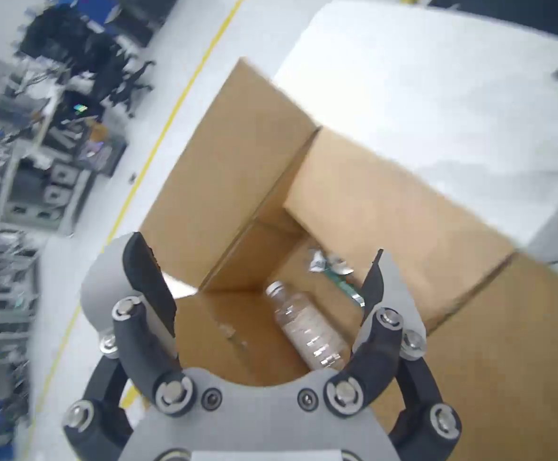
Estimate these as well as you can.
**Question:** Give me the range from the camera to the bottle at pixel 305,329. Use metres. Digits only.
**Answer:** 0.366

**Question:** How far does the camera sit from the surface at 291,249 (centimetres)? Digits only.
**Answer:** 45.2

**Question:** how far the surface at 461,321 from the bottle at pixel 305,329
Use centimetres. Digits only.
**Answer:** 22.2

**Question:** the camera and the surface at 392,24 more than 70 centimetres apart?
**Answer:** No.

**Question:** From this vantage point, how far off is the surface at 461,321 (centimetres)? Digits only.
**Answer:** 19.5

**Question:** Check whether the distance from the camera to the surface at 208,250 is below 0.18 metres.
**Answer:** No.

